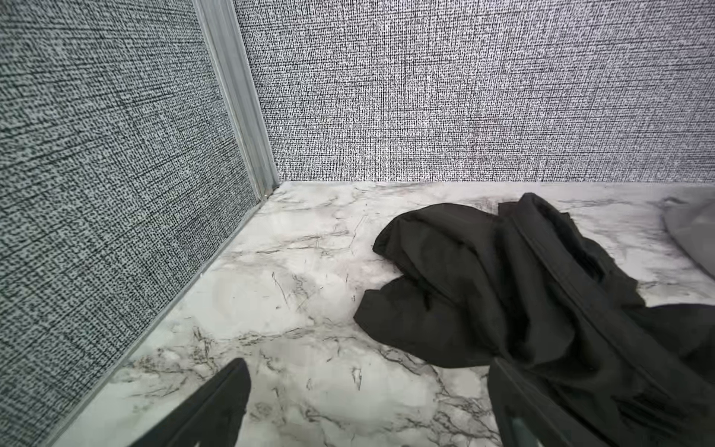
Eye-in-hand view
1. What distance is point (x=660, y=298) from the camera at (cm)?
24 cm
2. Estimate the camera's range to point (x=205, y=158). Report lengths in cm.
39 cm
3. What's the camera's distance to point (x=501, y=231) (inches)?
8 in
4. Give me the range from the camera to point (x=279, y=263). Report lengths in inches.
12 in
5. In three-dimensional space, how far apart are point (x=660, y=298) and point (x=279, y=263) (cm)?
40 cm
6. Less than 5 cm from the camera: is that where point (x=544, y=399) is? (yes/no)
No
